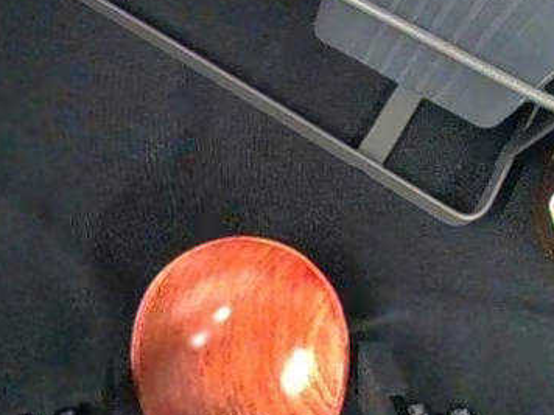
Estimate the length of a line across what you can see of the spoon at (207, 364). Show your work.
True size ≈ 6.2 cm
Opposite edges: (131, 367), (347, 360)
Size in the image = √((347 − 131)² + (367 − 360)²) = 216 px
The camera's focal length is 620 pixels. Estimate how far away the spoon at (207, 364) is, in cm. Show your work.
Depth = focal length × true size / size in the image = 620 × 6.2 / 216 = 17.8 cm
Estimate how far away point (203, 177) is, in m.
0.21
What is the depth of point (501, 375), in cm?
18.9
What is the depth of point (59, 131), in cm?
21.8
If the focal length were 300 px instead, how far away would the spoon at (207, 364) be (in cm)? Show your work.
Depth = focal length × true size / size in the image = 300 × 6.2 / 216 = 8.6 cm
